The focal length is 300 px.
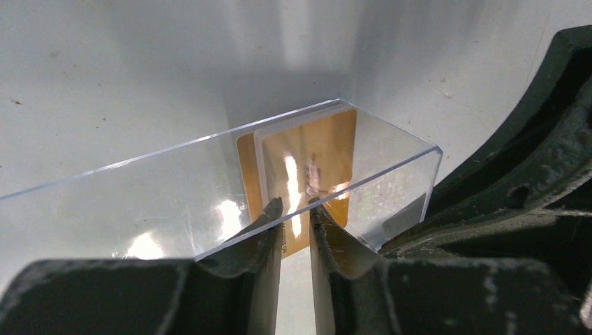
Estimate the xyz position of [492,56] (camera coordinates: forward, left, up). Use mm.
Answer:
(179, -117, 67)

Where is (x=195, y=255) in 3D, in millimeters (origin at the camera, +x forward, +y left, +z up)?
(188, 64, -55)

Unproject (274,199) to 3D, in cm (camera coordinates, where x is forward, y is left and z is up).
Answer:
(14.4, 1.1, -1.5)

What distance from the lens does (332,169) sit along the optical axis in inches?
6.60

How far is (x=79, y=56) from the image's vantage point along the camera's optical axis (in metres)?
0.11

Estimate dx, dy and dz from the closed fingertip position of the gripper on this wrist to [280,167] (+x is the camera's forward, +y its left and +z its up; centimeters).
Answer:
(0.6, 0.8, 1.9)

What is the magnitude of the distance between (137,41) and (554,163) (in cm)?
15.0

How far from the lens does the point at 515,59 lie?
187mm

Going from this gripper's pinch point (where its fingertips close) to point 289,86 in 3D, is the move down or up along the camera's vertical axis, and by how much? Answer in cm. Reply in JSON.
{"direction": "up", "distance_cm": 5.9}

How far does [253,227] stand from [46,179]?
0.333ft

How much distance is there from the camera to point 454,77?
7.04 inches

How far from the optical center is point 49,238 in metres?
0.15

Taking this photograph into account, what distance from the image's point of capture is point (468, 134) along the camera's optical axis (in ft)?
0.70

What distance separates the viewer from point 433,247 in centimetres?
13.6

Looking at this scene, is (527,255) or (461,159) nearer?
(527,255)

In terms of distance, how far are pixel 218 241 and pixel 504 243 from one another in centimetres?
15.0

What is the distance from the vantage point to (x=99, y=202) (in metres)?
0.15

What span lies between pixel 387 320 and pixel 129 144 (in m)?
0.14

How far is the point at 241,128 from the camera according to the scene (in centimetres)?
15.0

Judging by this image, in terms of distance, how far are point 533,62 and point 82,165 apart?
266 millimetres

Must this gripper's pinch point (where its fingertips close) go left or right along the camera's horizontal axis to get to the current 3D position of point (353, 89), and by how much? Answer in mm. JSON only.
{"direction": "right", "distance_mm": 31}

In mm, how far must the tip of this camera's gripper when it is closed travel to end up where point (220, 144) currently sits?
48

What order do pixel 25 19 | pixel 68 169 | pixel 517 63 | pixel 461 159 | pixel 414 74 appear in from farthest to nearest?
1. pixel 461 159
2. pixel 517 63
3. pixel 414 74
4. pixel 68 169
5. pixel 25 19

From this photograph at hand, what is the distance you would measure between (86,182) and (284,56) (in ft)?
0.36

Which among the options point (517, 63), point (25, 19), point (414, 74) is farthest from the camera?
point (517, 63)

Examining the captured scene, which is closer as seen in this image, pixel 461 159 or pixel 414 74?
pixel 414 74
